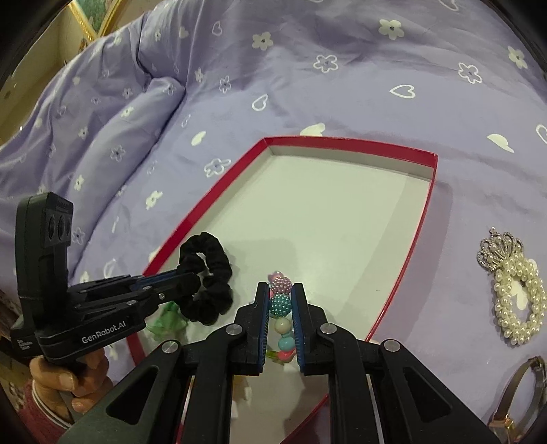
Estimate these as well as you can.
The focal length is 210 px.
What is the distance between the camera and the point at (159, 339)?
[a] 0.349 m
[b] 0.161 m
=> b
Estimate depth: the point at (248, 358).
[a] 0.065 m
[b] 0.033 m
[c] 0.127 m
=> a
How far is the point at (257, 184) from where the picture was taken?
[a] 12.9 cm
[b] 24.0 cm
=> b
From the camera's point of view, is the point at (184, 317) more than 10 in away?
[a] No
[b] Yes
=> a
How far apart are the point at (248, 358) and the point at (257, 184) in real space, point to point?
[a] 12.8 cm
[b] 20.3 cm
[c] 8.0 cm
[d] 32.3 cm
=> b
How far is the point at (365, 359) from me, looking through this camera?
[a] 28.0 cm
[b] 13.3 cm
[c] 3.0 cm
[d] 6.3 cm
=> d
